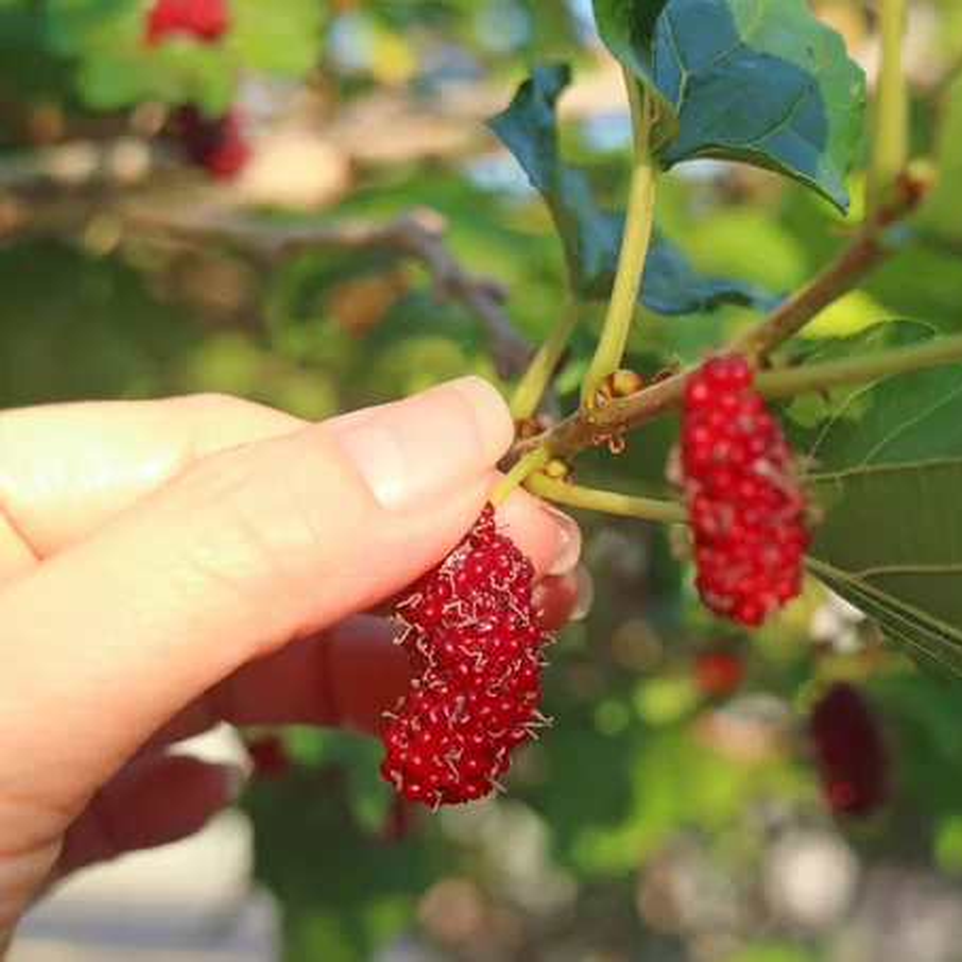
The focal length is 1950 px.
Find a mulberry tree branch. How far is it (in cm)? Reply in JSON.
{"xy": [750, 338], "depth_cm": 16.2}
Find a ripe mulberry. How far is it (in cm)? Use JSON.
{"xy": [466, 672], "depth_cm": 17.9}
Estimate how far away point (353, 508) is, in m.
0.182
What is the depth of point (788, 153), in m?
0.187
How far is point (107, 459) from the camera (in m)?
0.229
